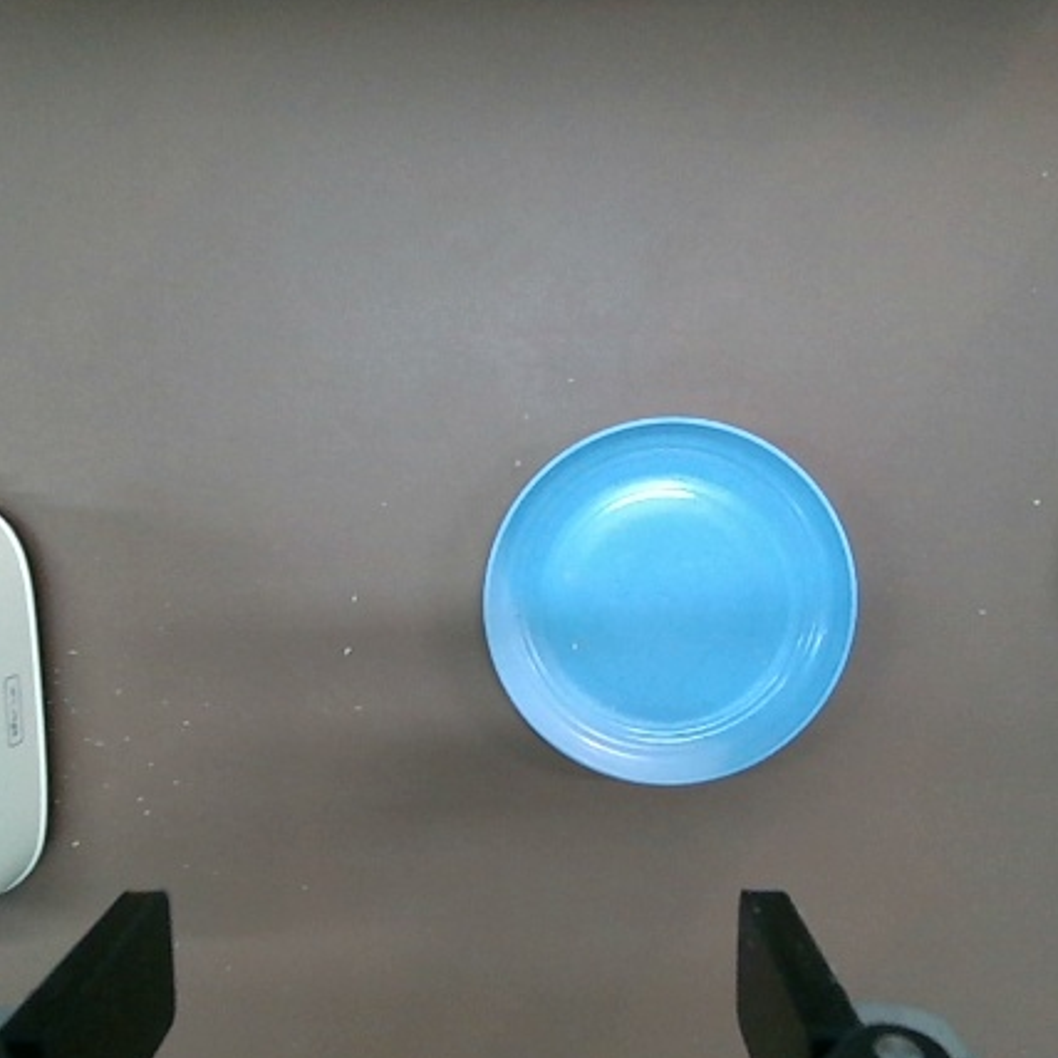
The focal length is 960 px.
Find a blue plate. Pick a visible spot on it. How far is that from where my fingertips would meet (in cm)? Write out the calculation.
Where the fingertips would meet: pixel (458, 911), depth ≈ 16.4 cm
Blue plate: pixel (672, 576), depth ≈ 52.7 cm
Forward = object depth - fingertip depth = 52.7 - 16.4 = 36.3 cm
Right of the fingertips ≈ 9.4 cm
Down from the fingertips ≈ -4.7 cm
Distance = sqrt(forward^2 + right^2 + down^2) = sqrt(36.3^2 + 9.4^2 + (-4.7)^2) = 37.8 cm
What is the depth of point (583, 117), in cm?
51.1
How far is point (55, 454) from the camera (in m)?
0.534
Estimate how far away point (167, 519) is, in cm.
53.7
